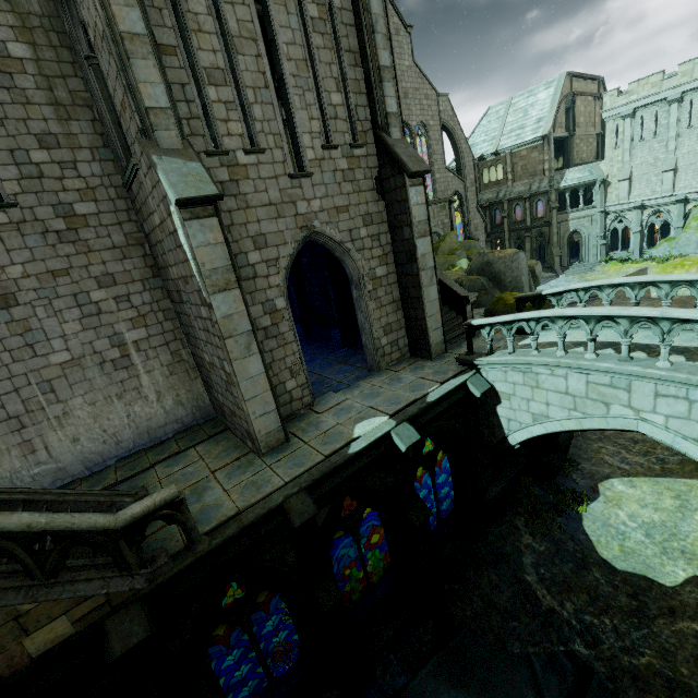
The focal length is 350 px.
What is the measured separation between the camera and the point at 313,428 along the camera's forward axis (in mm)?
9500

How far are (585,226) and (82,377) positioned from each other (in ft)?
153

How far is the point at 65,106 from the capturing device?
29.7ft

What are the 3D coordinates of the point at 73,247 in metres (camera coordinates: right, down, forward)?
(-7.42, -2.75, 9.40)

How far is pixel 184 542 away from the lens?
21.5ft

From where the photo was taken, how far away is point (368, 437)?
859 cm

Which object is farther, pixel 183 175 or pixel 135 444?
pixel 135 444

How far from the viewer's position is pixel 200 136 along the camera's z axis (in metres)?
7.96

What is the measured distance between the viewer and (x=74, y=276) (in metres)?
9.43

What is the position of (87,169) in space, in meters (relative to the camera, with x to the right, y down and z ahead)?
(-7.09, -4.87, 9.48)

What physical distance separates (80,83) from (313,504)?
12.2m

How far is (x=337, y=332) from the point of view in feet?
51.2

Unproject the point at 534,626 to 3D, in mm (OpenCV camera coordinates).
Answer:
(5108, 7624, 9586)

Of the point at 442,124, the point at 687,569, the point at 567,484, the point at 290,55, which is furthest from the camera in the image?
the point at 442,124

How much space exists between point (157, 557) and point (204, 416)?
5.60 meters

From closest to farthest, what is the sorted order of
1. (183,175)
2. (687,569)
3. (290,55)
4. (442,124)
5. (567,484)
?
(183,175), (290,55), (687,569), (567,484), (442,124)

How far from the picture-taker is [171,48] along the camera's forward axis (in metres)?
7.43

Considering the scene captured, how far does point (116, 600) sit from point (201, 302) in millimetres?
5623

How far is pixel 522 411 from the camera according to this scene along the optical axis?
1026cm

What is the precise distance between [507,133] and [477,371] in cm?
4290

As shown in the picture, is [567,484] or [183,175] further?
[567,484]

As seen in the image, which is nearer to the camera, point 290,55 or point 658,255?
point 290,55

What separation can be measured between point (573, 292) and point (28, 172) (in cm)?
1560
